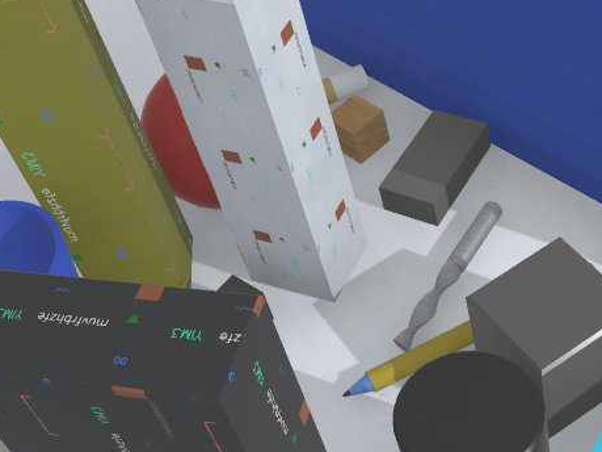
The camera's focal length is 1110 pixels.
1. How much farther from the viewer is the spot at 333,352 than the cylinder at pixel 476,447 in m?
That's about 0.12 m.
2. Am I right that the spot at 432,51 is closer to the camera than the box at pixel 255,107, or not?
No
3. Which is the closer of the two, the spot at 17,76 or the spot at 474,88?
That would be the spot at 17,76.
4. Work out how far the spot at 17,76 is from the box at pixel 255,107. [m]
It's about 0.09 m.
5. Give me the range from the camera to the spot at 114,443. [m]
I'd say 0.33 m.
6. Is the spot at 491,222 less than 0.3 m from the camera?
No
